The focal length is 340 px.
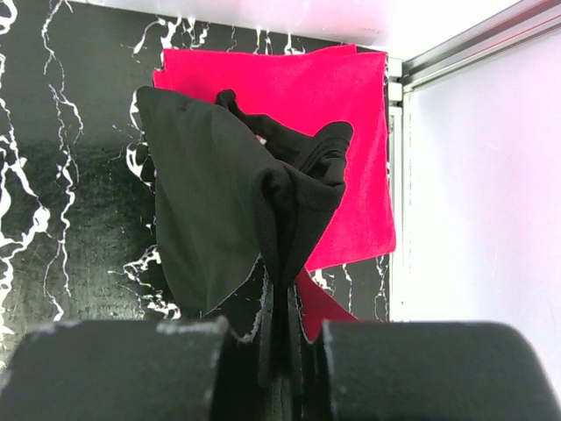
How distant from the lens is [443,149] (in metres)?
0.410

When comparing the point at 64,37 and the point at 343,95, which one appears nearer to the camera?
the point at 64,37

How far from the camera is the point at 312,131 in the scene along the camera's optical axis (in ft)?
1.128

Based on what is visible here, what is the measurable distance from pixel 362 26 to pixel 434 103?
0.454ft

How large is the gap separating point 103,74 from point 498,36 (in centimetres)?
36.9

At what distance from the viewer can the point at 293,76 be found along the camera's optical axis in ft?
1.107

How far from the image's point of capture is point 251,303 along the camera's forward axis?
8.9 centimetres

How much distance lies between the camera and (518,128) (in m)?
0.327

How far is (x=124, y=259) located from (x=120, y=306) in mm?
44

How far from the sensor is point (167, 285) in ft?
1.065

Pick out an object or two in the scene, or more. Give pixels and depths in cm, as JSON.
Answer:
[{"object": "red shirt", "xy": [329, 97], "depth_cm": 34.8}]

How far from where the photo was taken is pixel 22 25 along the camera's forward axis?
0.278m

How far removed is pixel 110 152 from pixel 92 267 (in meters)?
0.104

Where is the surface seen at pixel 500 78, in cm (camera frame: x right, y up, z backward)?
(21.7, 13.6, -34.0)

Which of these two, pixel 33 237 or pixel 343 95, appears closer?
pixel 33 237

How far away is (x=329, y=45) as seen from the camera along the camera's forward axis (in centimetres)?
37.3

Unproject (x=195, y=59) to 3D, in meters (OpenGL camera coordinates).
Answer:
(-0.080, 0.139, -0.305)

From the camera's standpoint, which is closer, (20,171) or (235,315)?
(235,315)
